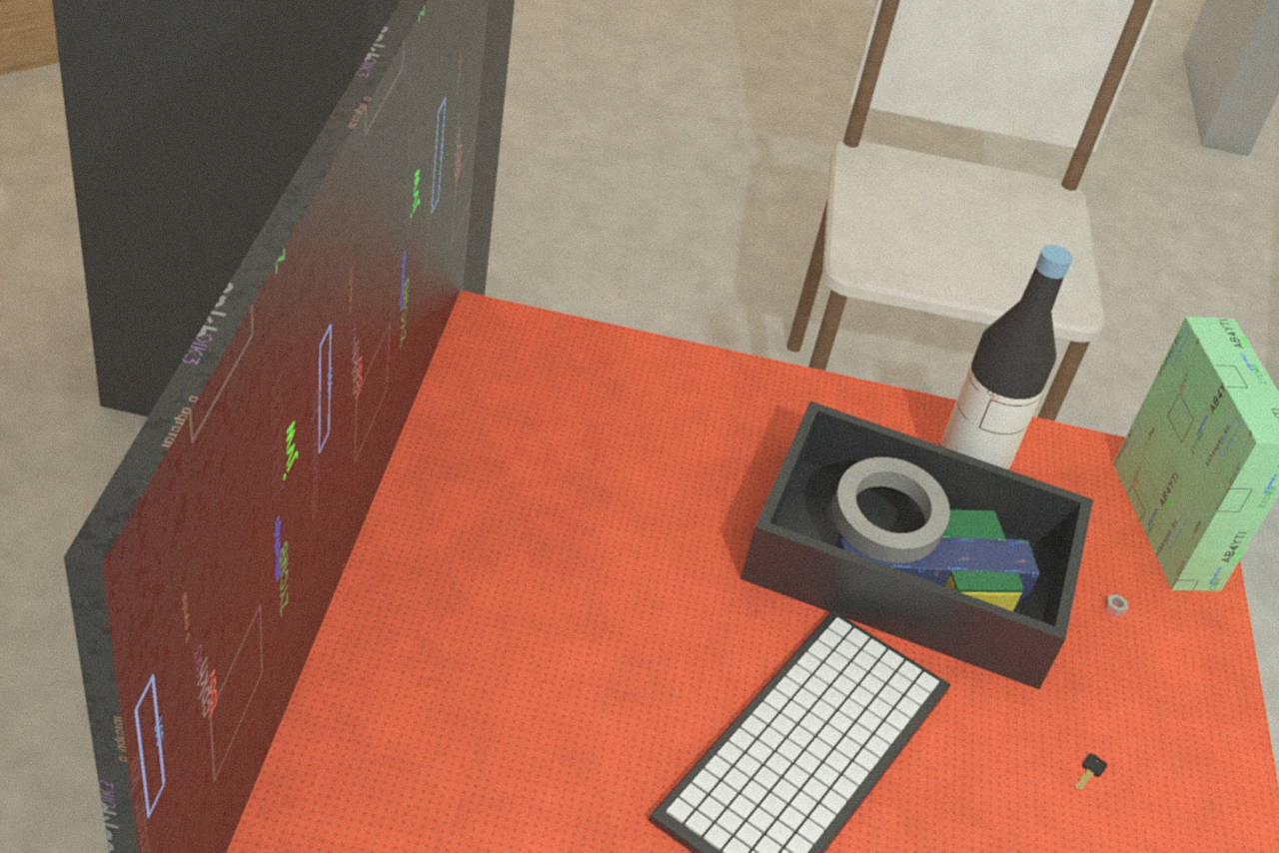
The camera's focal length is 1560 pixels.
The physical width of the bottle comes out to 0.07 m.
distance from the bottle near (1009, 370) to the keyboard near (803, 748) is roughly 0.43 m
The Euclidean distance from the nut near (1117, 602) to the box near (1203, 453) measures 0.17 m.
